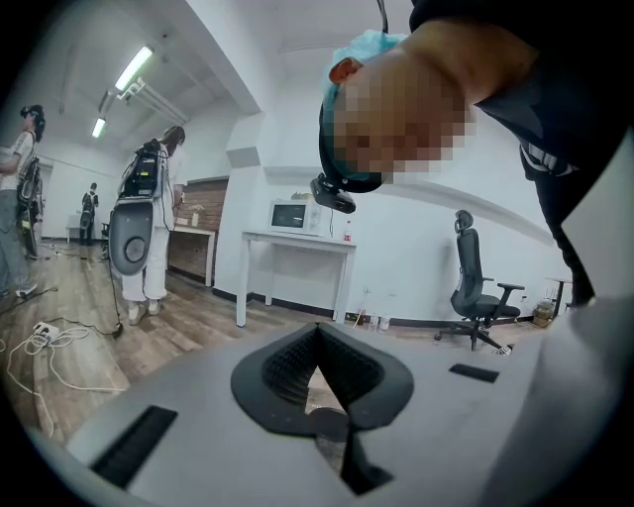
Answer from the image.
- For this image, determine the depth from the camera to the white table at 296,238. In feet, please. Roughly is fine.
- 3 feet.
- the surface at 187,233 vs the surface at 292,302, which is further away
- The surface at 187,233.
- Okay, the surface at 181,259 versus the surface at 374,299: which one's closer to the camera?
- The surface at 374,299.
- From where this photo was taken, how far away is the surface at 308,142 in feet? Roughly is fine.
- 5 feet.
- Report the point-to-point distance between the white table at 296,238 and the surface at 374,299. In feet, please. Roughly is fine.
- 3 feet.
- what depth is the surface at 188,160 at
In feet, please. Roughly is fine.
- 6 feet.
